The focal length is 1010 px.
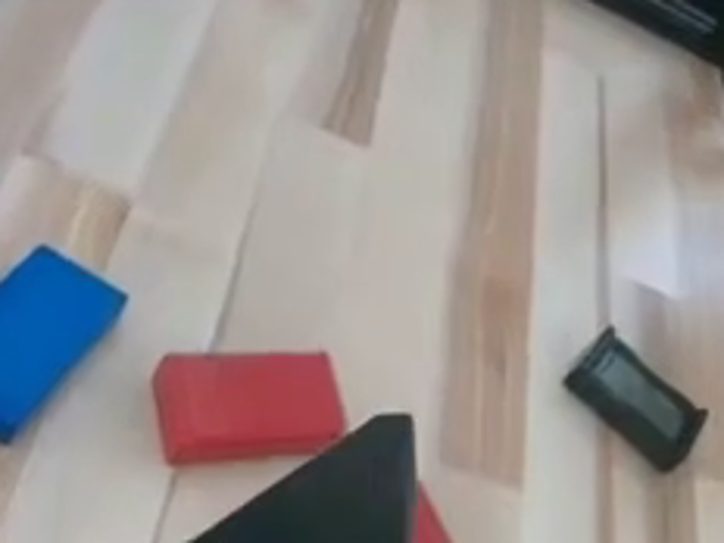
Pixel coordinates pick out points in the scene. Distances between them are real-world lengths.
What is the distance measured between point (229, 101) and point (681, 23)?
1.125 ft

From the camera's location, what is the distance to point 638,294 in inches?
19.59

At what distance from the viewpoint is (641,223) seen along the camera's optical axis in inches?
20.94

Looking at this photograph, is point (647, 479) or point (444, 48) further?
point (444, 48)

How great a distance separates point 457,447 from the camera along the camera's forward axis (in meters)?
0.401

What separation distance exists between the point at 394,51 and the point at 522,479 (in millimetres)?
241

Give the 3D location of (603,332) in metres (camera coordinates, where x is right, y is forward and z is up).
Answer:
(0.112, 0.454, -0.028)

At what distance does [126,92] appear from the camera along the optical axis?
44.2 cm

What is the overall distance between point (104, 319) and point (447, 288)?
15.4cm

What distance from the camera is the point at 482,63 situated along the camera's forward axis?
55.8 cm

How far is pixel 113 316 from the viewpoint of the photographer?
0.361 m

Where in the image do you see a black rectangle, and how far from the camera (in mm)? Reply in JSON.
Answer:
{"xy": [635, 394], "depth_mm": 437}

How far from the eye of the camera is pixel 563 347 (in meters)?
0.456

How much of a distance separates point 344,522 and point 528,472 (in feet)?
1.119

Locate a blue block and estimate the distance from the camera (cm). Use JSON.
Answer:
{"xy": [23, 341], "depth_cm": 34.2}

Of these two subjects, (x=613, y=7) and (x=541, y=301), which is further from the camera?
(x=613, y=7)

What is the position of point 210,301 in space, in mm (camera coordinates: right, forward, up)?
(-55, 397, -11)

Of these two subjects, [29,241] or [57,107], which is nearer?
[29,241]

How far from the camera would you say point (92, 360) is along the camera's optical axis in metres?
0.364
